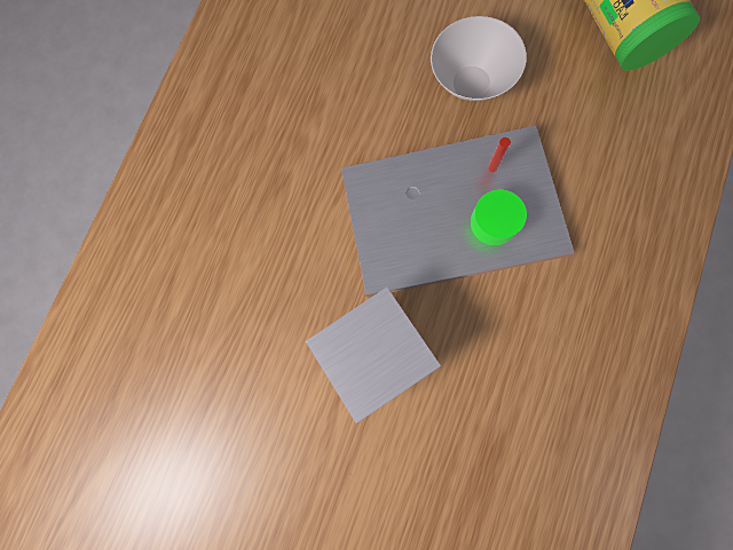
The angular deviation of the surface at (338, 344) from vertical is 90 deg.
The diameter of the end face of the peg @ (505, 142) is 1.0 centimeters.
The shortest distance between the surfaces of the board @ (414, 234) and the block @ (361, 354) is 0.5 centimeters.
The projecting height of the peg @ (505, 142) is 5.3 centimeters.
